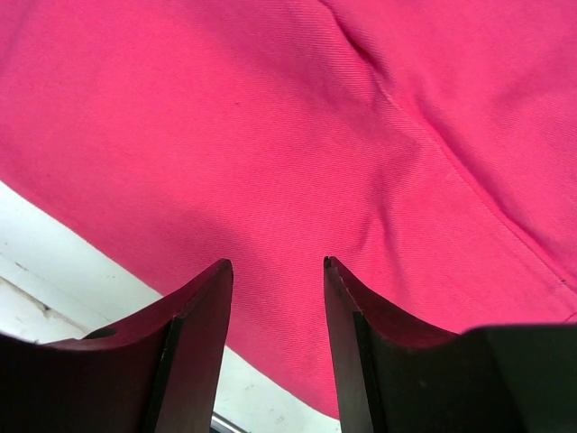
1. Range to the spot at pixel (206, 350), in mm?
106 millimeters
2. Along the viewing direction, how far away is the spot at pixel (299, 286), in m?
0.265 meters
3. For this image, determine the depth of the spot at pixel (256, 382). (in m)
0.287 meters
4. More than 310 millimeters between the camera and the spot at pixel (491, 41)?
no
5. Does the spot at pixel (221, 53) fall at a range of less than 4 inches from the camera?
no
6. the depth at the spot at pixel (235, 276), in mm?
265 millimeters
